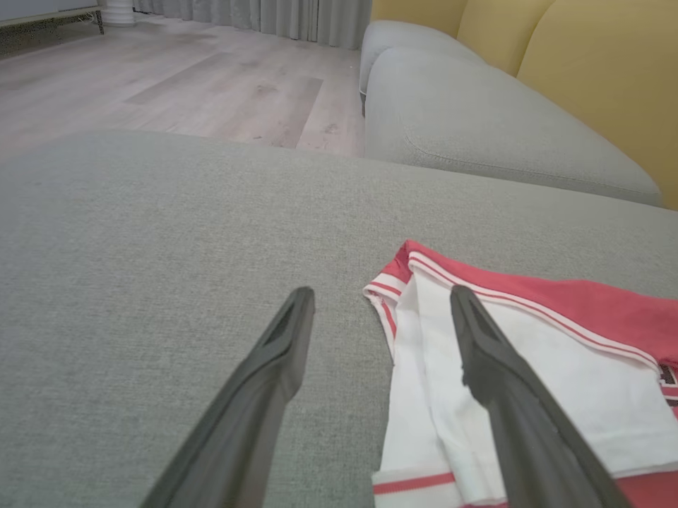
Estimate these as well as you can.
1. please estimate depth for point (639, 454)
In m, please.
I'd say 0.135 m.
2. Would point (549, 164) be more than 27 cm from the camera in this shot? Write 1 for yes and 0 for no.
1
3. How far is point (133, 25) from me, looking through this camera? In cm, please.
Point (133, 25) sits about 273.4 cm away.
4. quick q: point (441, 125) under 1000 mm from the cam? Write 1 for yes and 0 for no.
1
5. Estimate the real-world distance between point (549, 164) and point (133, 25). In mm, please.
Straight line: 3258 mm.
